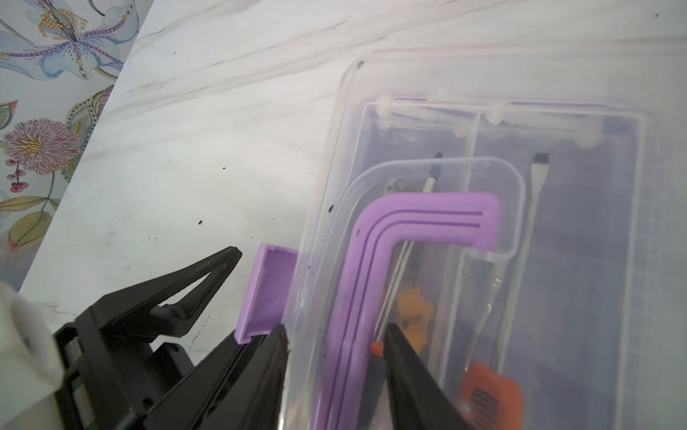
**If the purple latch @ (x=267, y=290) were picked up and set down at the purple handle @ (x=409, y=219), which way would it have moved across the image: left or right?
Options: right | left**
right

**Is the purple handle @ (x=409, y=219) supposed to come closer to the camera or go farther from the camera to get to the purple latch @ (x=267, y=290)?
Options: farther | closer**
farther

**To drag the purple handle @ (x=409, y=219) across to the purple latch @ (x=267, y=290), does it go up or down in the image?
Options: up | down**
down

